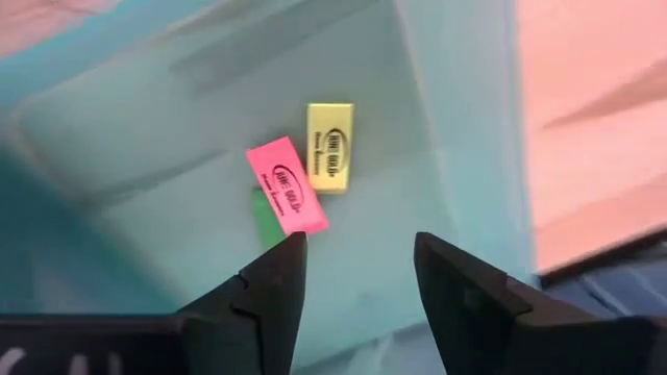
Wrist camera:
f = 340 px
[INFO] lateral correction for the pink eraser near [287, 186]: left
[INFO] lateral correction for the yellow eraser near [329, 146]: left
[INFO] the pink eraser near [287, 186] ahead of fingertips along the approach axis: 2.3 inches
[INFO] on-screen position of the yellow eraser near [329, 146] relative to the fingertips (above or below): above
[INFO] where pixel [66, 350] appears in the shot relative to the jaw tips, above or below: below
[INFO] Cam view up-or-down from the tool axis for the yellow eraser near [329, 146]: up
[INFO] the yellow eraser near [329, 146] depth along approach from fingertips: 2.4 inches
